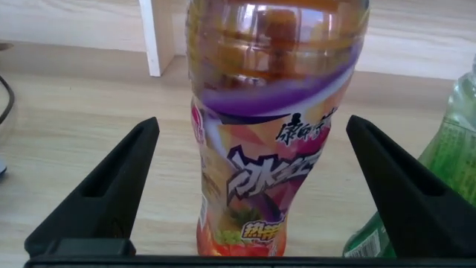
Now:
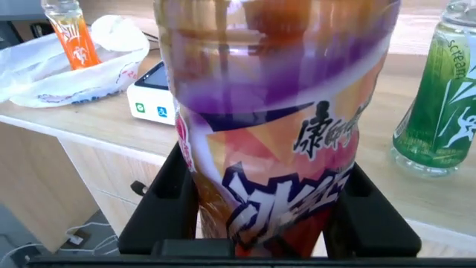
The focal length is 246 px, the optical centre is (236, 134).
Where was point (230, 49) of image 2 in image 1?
moved
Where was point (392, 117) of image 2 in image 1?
[326, 187]
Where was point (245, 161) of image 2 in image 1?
moved
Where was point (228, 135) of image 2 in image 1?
moved
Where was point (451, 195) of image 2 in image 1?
out of view
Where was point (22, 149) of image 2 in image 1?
out of view
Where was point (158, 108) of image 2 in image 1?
out of view
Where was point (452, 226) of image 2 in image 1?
out of view
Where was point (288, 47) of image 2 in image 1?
moved
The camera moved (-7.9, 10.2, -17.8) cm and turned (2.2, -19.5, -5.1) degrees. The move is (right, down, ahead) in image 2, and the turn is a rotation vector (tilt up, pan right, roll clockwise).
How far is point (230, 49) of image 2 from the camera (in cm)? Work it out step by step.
Same point in image 1: it moved, so can't triangulate
Depth by eye ≈ 5.4 cm
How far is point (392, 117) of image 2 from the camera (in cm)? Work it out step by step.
Same point in image 1: (326, 187)
Lens distortion: small
Corrected for the turn = (326, 187) rotated by (-2.2, 19.5, 5.1) degrees = (434, 224)
Parallax in y = 224 - 117 = 107 px
Pixels from centre = 224 - 134 = 90 px
Depth = (focal length * move down - pixels from centre * move ahead) / parallax = (246 * 10.2 - 90 * (-17.8)) / 107 = (2509.2 - (-1602)) / 107 = 4111.2 / 107 = 38.4 cm
